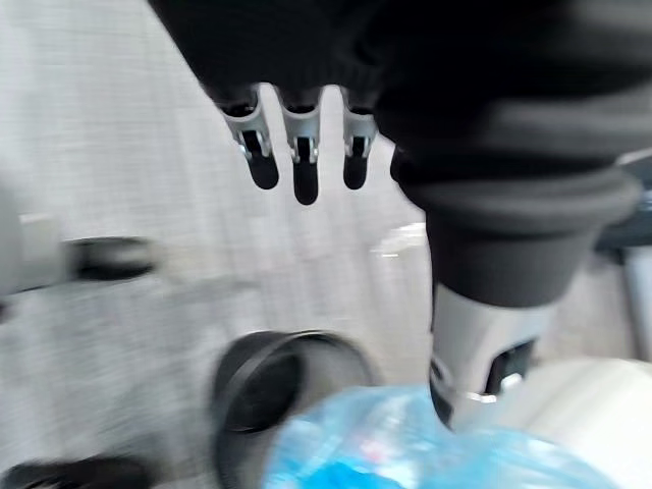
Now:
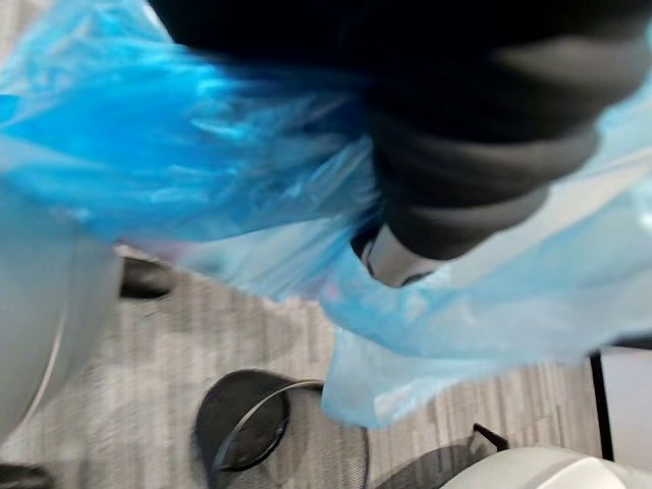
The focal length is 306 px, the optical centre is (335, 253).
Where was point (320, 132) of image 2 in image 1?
moved
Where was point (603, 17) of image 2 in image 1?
on the gripper
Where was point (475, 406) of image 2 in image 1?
hidden
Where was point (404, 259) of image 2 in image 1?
moved
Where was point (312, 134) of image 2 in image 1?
moved
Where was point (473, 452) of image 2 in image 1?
hidden
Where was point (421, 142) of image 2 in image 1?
on the gripper
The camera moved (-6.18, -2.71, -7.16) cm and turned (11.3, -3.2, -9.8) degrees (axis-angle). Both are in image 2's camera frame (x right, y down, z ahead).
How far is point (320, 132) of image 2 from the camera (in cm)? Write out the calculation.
Same point in image 1: it moved, so can't triangulate
Depth: about 7.8 cm
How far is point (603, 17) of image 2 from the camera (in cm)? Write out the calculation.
Same point in image 1: it moves with the camera, so can't triangulate
Depth: about 3.7 cm
